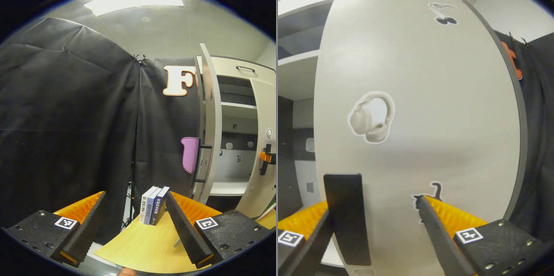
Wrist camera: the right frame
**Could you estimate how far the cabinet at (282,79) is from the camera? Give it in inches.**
8.2 inches.

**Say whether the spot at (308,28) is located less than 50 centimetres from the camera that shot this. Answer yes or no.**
Yes.

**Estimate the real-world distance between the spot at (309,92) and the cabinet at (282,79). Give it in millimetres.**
118 millimetres.

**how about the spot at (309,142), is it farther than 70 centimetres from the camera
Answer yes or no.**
No.

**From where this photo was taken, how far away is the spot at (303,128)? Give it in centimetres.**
37.4 centimetres.

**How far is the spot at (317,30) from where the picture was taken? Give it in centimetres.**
23.3 centimetres.

